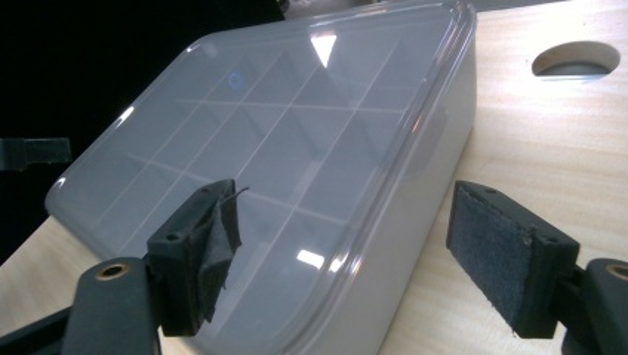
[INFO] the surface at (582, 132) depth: 7.9 inches
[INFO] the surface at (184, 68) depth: 14.7 inches
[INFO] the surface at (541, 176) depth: 7.7 inches
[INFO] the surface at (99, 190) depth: 11.1 inches
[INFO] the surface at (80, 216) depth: 10.4 inches
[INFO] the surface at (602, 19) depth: 9.7 inches
